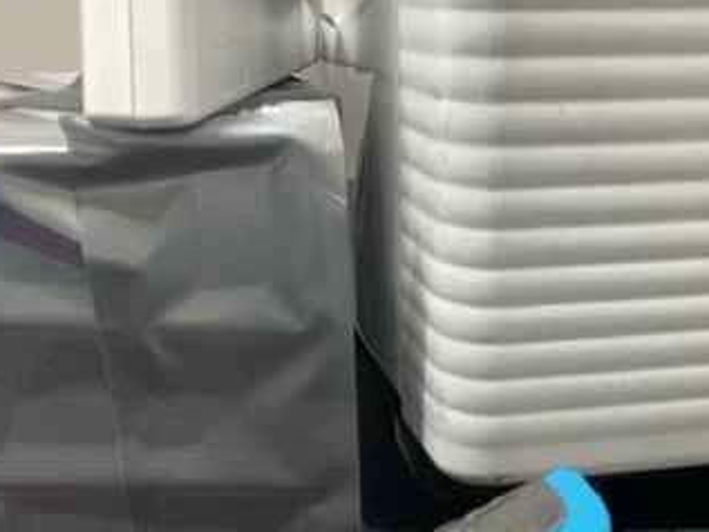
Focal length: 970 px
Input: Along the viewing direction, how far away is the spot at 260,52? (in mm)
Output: 228 mm.
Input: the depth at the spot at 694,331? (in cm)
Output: 19.0 cm from the camera.
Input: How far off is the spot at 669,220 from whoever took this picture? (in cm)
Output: The spot at 669,220 sits about 18.4 cm away.
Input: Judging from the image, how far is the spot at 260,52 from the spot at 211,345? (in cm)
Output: About 7.0 cm.
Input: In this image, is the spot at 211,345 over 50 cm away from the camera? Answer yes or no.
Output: No
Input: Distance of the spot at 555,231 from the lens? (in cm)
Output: Roughly 18.4 cm.
